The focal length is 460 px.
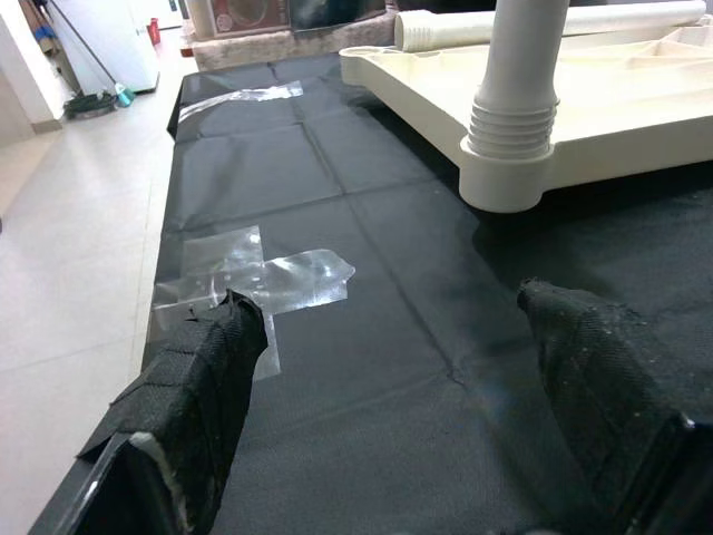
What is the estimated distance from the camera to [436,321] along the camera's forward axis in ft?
0.82

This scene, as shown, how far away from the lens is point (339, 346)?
0.24 m

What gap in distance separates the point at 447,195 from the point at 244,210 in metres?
0.17

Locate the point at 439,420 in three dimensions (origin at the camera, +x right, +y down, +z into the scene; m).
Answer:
(0.034, 0.067, 0.200)

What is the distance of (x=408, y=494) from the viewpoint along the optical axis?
174 mm

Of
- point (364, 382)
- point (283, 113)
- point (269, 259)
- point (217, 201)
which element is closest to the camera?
point (364, 382)

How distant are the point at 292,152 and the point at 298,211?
12.7cm

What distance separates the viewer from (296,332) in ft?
0.83

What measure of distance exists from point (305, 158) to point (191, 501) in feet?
1.34

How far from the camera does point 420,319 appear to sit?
0.831 ft

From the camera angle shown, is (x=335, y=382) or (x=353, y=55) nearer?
(x=335, y=382)

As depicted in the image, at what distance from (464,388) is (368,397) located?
0.04 meters

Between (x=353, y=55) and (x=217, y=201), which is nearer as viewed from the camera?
(x=217, y=201)

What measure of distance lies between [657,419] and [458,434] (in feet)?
0.47

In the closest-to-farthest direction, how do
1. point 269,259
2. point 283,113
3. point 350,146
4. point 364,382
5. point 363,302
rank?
1. point 364,382
2. point 363,302
3. point 269,259
4. point 350,146
5. point 283,113

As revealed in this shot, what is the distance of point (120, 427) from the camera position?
61 mm

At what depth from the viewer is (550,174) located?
0.28 meters

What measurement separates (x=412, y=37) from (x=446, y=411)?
469 millimetres

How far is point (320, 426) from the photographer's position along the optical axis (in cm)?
20.2

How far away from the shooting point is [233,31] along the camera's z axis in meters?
1.11

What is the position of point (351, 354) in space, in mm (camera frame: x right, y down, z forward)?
(-5, 44, 235)

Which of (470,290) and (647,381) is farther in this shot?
(470,290)

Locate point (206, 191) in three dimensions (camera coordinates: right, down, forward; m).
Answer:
(-0.139, -0.071, 0.407)
